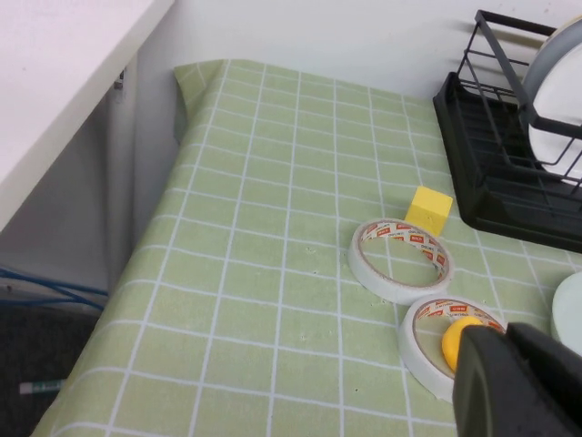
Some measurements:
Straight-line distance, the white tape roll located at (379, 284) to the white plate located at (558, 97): 32.0 centimeters.
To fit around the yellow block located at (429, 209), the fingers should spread 3.4 centimeters.
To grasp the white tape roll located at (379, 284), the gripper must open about 9.2 centimeters.
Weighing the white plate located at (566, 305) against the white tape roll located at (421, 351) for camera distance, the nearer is the white tape roll.
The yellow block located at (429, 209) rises 3.9 centimeters from the table.
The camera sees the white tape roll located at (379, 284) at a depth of 46.6 centimeters.
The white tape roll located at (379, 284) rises 1.5 centimeters from the table.
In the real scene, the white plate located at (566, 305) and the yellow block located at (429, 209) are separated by 15.1 centimeters, point to point.
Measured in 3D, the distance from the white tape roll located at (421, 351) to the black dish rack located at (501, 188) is 27.4 centimeters.
